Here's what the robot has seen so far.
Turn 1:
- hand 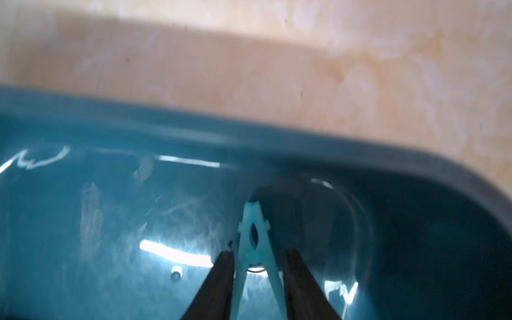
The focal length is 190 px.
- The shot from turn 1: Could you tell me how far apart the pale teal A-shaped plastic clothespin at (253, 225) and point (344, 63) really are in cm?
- 10.0 cm
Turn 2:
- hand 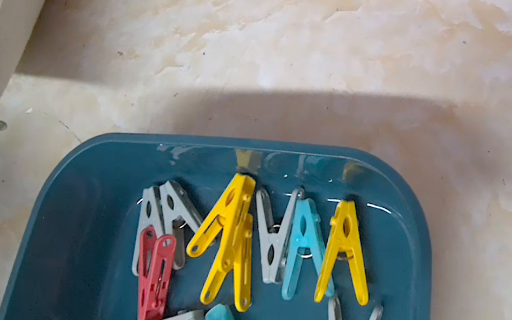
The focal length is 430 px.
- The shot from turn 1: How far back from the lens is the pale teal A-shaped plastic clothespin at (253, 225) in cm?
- 10.1 cm
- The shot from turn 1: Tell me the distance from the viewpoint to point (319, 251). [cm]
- 10.8 cm
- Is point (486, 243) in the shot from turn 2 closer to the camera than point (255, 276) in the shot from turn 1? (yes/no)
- no
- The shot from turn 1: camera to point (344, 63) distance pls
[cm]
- 10.9 cm
